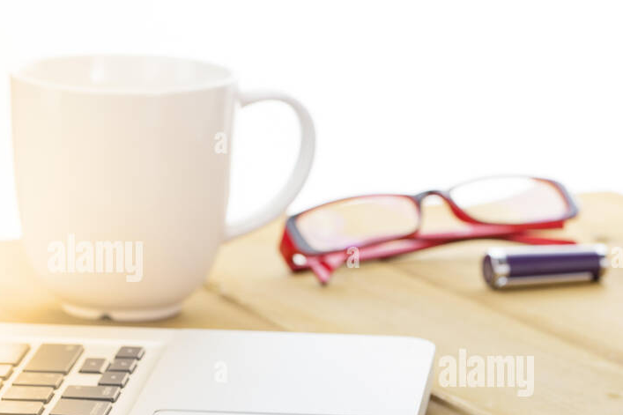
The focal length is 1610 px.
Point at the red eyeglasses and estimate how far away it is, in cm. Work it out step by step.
Pixel: (405, 222)
Opposite edges: (279, 245), (573, 199)
Apparent size = sqrt((573 - 279)**2 + (245 - 199)**2) = 298 px
Actual size ~ 14.3 cm
Distance = focal length * actual size / apparent size = 1610 * 14.3 / 298 = 77.3 cm
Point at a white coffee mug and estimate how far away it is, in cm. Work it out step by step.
Pixel: (132, 176)
Opposite edges: (80, 316), (176, 60)
Apparent size = sqrt((176 - 80)**2 + (316 - 60)**2) = 273 px
Actual size ~ 10.6 cm
Distance = focal length * actual size / apparent size = 1610 * 10.6 / 273 = 62.5 cm
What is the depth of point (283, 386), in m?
0.549
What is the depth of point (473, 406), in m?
0.584
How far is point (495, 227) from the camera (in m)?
0.791
